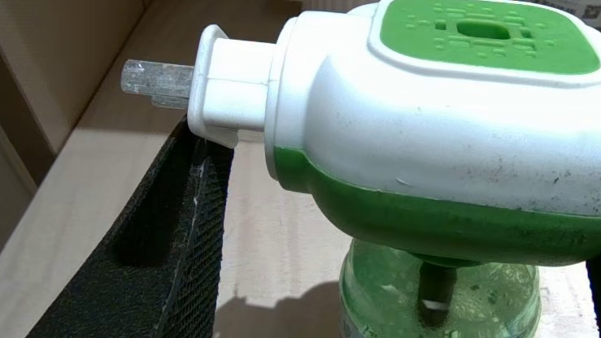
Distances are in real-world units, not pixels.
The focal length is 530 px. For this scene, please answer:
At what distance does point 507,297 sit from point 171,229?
0.059 metres

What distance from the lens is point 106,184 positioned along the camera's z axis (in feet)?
0.804

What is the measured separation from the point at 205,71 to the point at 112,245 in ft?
0.087

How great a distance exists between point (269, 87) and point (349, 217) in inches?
0.80

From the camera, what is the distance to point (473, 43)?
2.66 inches

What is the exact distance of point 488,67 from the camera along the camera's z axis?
0.062 metres

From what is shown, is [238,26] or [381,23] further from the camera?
[238,26]

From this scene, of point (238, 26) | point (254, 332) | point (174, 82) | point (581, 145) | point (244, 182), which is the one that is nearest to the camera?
point (581, 145)

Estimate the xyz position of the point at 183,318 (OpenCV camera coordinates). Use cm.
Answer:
(-1.5, 1.9, 7.0)

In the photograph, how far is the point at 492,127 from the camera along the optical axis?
0.060 m

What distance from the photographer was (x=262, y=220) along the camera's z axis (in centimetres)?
23.0

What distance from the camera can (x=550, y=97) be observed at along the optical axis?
6.0cm

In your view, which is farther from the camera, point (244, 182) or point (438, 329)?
point (244, 182)

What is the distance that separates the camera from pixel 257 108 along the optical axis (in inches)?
2.92

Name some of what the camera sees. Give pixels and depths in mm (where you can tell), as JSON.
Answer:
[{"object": "metal prongs", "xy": [155, 78]}, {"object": "translucent green bottle", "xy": [440, 327], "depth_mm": 94}]

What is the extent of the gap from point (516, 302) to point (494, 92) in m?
0.050

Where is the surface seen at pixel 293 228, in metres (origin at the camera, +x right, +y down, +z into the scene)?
(-0.002, 0.025, 0.226)

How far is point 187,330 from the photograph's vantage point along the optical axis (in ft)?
0.237
